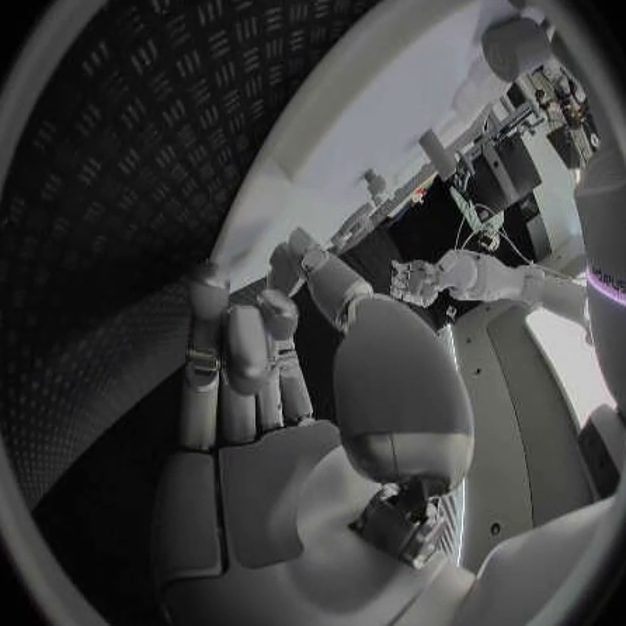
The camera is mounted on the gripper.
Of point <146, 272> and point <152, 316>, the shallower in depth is point <146, 272>.
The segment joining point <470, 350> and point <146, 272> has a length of 3034mm.
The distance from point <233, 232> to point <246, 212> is 12mm.
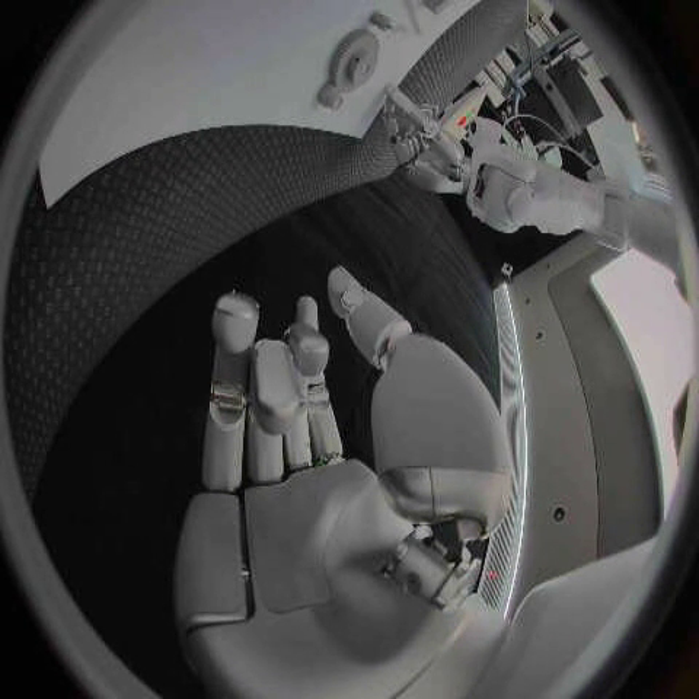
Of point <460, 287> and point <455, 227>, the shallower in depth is point <460, 287>.
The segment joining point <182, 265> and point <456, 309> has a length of 1781mm.
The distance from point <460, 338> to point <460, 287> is 509mm.
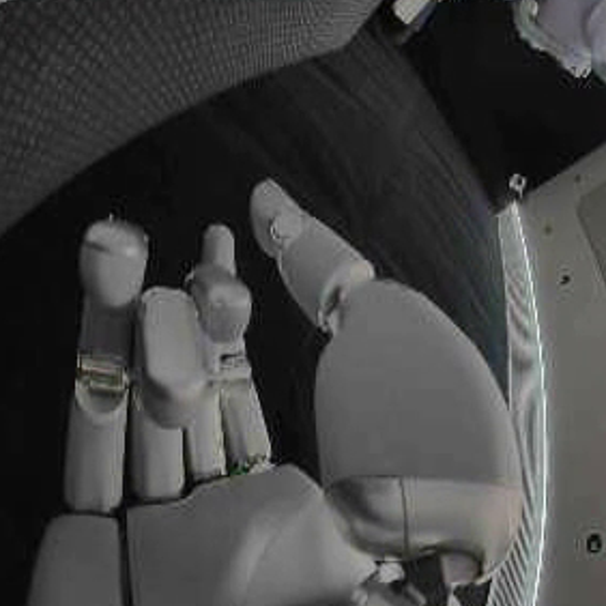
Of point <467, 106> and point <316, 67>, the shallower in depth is point <316, 67>.
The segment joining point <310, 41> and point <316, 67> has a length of 1098mm.
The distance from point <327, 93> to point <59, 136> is 1447mm.
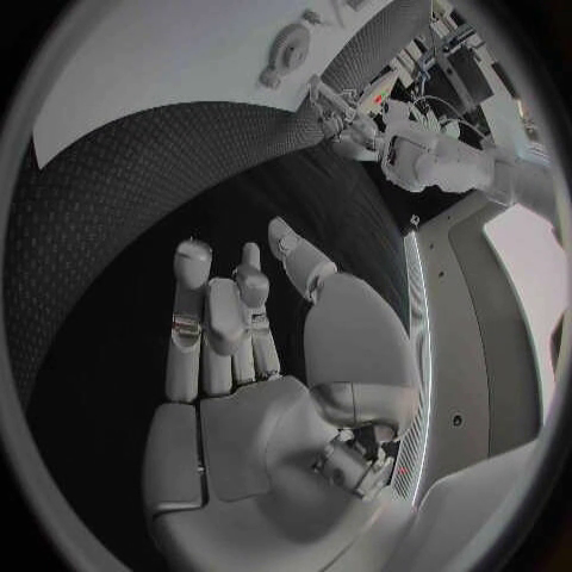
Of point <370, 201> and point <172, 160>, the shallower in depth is point <172, 160>.
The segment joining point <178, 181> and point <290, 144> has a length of 362mm.
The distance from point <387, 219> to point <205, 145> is 2646mm.
